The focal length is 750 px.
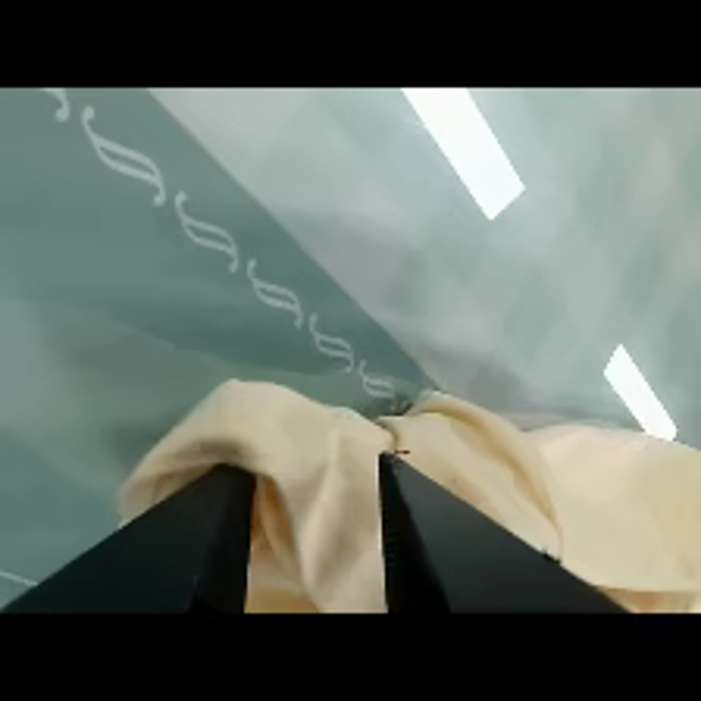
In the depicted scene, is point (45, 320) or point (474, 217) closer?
point (45, 320)

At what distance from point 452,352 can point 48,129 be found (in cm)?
19.2

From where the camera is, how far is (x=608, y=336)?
1.366 feet

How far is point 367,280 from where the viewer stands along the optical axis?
0.926ft

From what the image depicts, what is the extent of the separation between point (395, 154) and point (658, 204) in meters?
0.214

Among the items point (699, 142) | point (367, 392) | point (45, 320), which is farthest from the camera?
point (699, 142)

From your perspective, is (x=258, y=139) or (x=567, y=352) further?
(x=567, y=352)

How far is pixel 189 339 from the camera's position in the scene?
23.6cm

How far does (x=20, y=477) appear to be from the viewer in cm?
21.0

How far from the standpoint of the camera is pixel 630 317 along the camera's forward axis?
429 millimetres

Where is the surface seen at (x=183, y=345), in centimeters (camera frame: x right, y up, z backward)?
(-4.5, 0.5, -23.5)

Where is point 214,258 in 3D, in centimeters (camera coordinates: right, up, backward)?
(-3.5, 3.3, -23.5)

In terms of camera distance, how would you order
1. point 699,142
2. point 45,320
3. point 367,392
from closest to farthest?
1. point 45,320
2. point 367,392
3. point 699,142

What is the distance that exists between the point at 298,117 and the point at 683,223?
298mm

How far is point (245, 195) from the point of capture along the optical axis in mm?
237

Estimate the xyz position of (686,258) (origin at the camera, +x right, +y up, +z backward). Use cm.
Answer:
(21.9, 6.4, -45.8)

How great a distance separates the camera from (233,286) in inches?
9.54

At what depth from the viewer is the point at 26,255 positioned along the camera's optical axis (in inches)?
7.71

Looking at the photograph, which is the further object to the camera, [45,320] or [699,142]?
[699,142]

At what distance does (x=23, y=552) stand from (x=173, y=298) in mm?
86

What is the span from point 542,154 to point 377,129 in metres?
0.105

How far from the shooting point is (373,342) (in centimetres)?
29.3

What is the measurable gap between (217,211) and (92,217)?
0.133 feet
